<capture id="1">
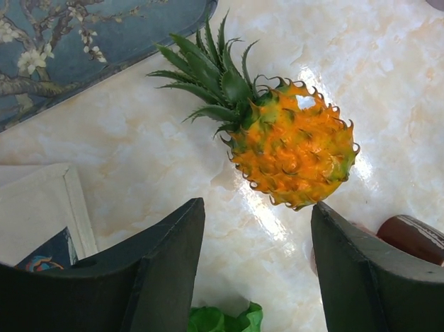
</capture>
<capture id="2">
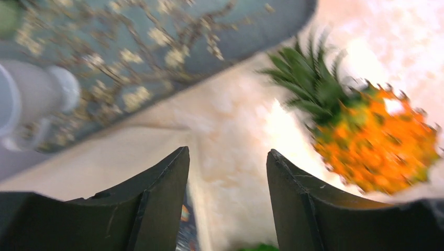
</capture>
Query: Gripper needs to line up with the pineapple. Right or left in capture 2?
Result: Right.
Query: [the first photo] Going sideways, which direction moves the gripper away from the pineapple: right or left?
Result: Left.
